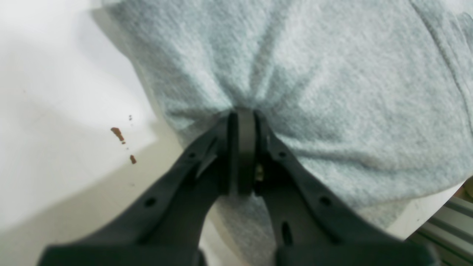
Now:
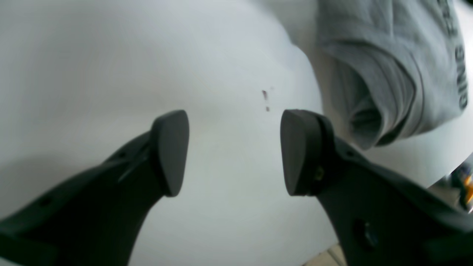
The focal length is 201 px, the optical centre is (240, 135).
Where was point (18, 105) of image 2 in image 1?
out of view
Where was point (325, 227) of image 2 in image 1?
out of view
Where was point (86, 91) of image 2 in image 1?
out of view
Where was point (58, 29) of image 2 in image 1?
out of view
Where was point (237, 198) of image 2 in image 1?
out of view
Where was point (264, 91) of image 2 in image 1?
[111, 134]
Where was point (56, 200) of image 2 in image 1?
on the gripper
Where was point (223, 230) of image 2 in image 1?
out of view
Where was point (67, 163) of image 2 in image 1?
out of view
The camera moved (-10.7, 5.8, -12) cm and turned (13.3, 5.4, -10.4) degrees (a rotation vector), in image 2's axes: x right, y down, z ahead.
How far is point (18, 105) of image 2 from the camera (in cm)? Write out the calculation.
Same point in image 1: out of view, so can't triangulate
Depth: about 16.4 cm
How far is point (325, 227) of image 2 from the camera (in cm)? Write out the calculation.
Same point in image 1: out of view, so can't triangulate
Depth: about 23.6 cm
